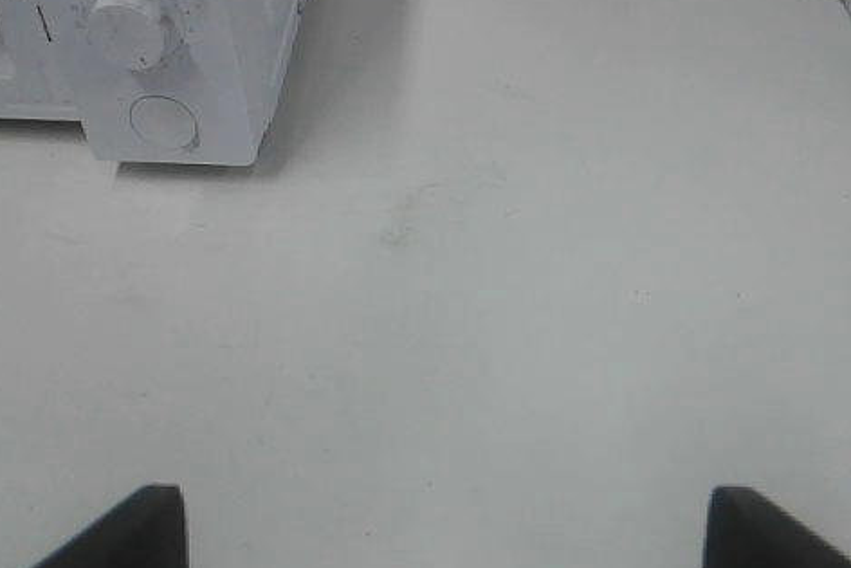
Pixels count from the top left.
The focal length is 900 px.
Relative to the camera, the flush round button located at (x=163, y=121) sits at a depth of 49.7 centimeters.
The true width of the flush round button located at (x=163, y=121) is 3.6 centimeters.
